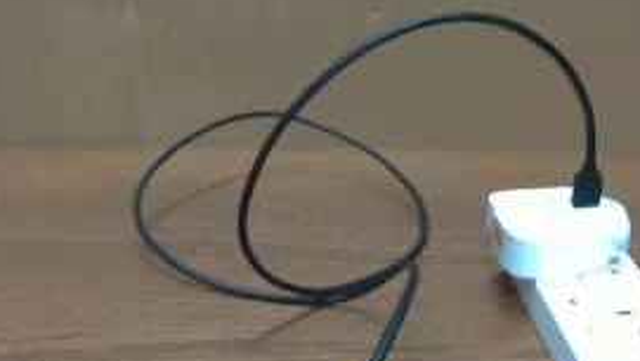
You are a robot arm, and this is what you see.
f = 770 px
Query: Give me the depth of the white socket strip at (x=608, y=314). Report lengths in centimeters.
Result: 38.7 centimeters.
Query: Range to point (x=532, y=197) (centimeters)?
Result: 43.4 centimeters.
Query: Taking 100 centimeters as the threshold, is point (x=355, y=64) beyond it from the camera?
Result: No.
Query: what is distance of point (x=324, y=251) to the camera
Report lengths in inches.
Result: 19.3 inches.
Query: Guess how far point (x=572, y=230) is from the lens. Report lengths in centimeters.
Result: 40.6 centimeters.
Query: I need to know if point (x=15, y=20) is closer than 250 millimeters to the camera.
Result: No.
